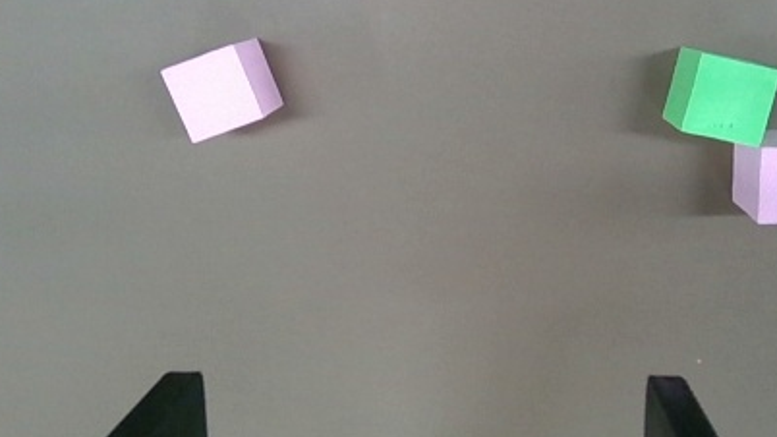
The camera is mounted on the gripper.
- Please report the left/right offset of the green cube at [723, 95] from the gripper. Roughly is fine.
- right by 20 centimeters
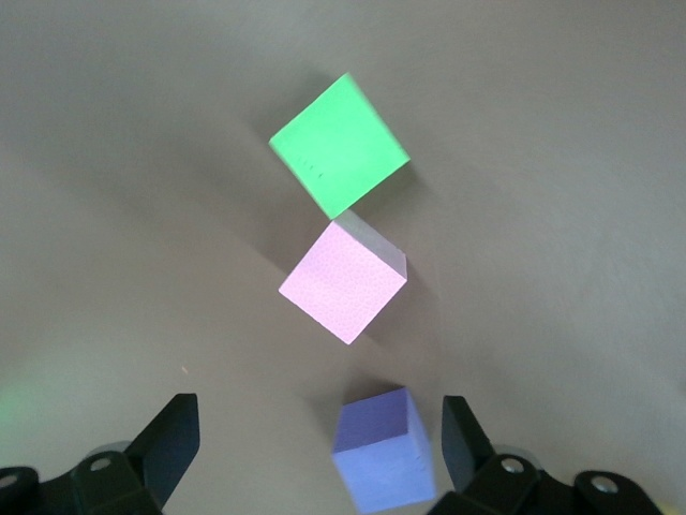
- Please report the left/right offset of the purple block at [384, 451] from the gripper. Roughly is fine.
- right by 4 centimeters
